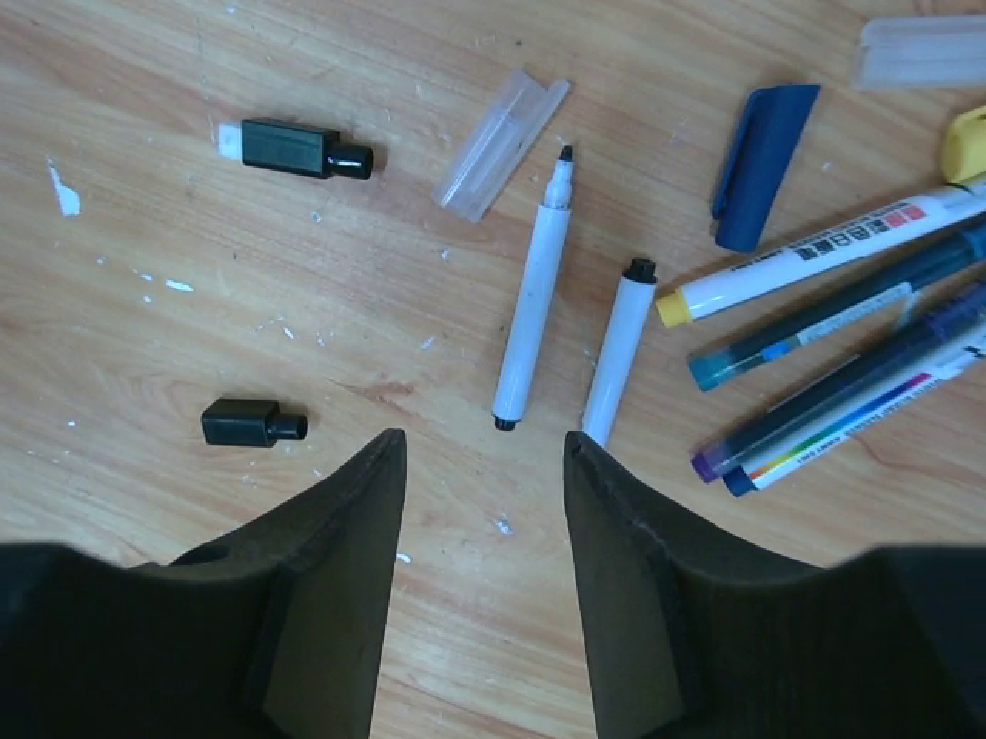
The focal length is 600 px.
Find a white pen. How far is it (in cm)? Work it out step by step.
Pixel: (543, 265)
Opposite edges: (504, 430), (569, 147)
Apparent size = √((569 - 504)² + (430 - 147)²) = 290 px
True size ≈ 8.6 cm
Distance = focal length · true size / apparent size = 600 · 8.6 / 290 = 17.8 cm
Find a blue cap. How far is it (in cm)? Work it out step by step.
Pixel: (775, 114)
Opposite edges: (730, 150), (784, 172)
Apparent size = √((784 - 730)² + (172 - 150)²) = 58 px
True size ≈ 1.4 cm
Distance = focal length · true size / apparent size = 600 · 1.4 / 58 = 14.5 cm
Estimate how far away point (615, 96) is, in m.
0.15
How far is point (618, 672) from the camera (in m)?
0.09
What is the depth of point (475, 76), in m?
0.16
